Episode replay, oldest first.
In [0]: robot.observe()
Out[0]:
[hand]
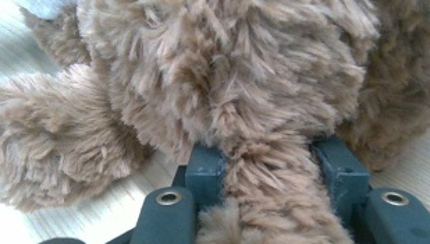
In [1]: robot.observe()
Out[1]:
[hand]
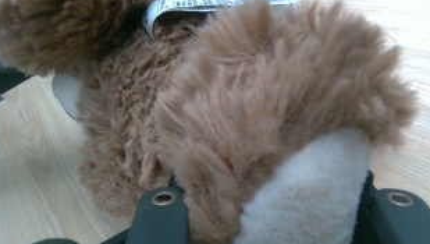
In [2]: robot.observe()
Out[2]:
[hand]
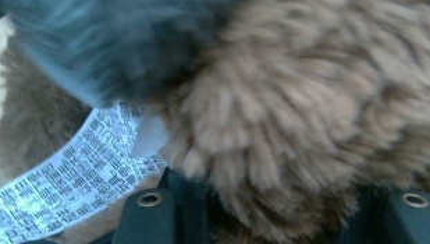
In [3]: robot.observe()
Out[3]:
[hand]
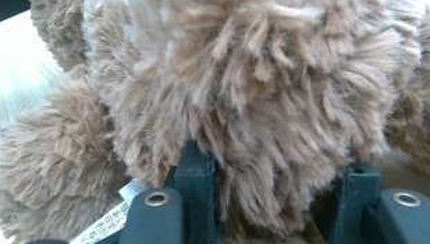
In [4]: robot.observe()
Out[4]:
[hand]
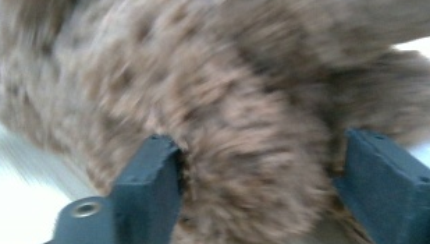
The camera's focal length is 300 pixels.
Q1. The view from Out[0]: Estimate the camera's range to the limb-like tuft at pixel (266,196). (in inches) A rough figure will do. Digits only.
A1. 3

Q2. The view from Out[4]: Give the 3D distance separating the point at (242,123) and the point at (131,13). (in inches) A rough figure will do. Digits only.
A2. 2

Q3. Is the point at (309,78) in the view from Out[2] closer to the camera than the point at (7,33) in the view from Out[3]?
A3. yes

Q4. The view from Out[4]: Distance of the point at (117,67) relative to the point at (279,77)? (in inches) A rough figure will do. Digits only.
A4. 2

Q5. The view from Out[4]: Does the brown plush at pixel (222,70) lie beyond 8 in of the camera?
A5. no

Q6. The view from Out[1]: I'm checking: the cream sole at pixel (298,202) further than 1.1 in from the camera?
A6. yes

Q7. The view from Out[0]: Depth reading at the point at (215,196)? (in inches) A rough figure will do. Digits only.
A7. 3

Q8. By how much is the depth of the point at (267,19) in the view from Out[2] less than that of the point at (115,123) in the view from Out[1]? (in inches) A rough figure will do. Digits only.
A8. 2

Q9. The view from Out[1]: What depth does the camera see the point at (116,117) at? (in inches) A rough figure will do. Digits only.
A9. 5

